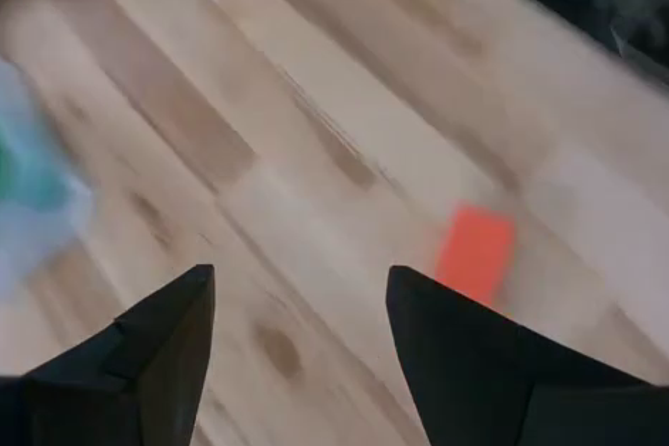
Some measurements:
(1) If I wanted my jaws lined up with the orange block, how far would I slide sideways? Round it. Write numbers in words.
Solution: Nine centimetres right
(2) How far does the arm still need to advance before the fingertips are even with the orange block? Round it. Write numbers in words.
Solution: Ten centimetres
